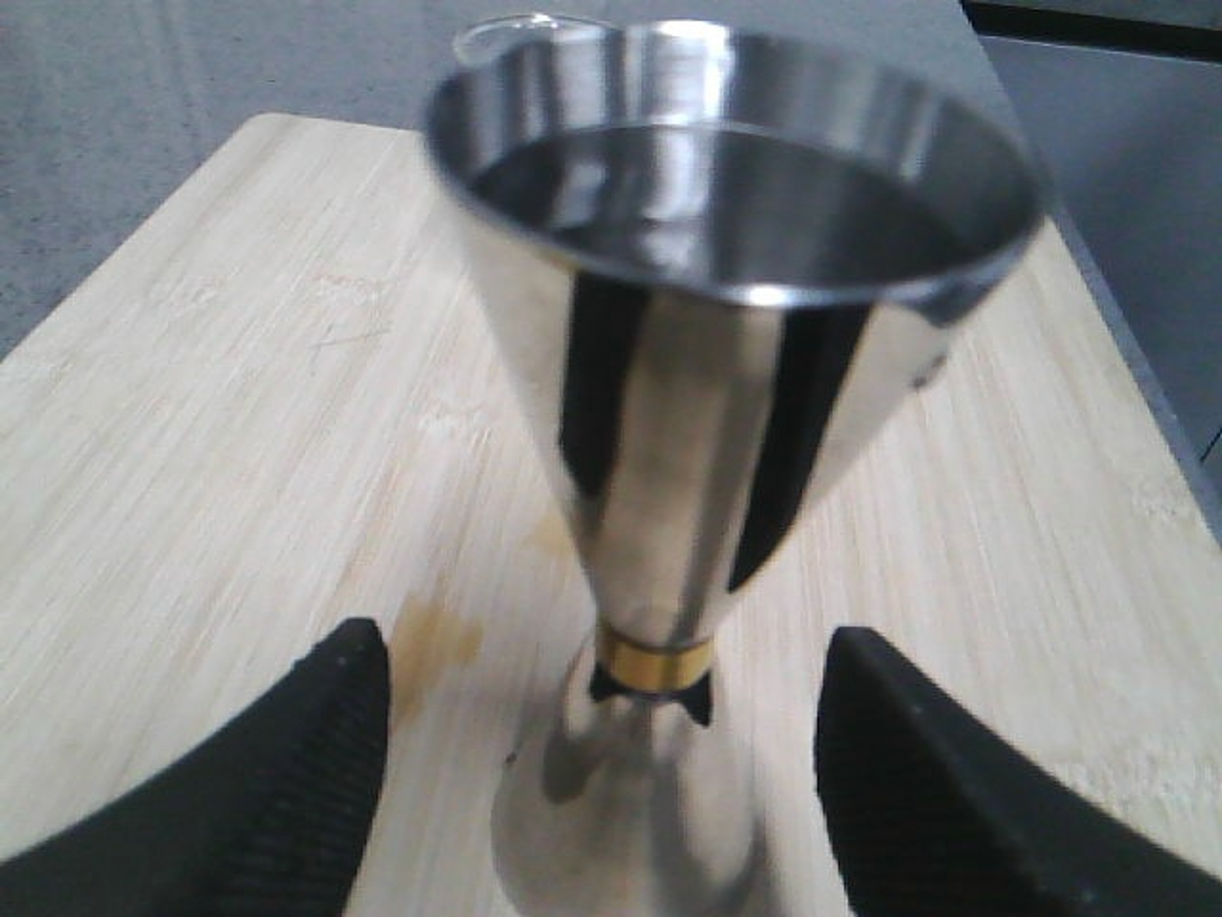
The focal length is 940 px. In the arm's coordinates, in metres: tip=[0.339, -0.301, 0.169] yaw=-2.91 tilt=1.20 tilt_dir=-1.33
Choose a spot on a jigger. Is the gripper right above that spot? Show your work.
Jigger: pixel (736, 237)
Where the gripper would land: (608, 688)
Error right in the image: about 0.011 m
Error up in the image: about 0.021 m
Image right, in the arm's axes = (cos(yaw), sin(yaw)) = (cos(-2.91), sin(-2.91)) = (-0.973, -0.230)
Image up, in the arm's axes = (-sin(yaw), cos(yaw)) = (0.230, -0.973)
Move = error right * image right + error up * image up = 0.011 * (-0.973, -0.230) + 0.021 * (0.230, -0.973) = (-0.006, -0.023) m
Target = tip + move = (0.339, -0.301) + (-0.006, -0.023) = (0.333, -0.324) m
Length of the move = sqrt((-0.006)^2 + (-0.023)^2) = 0.024 m
Lined up (within 0.02 m)? 0.024 >= 0.02, so no
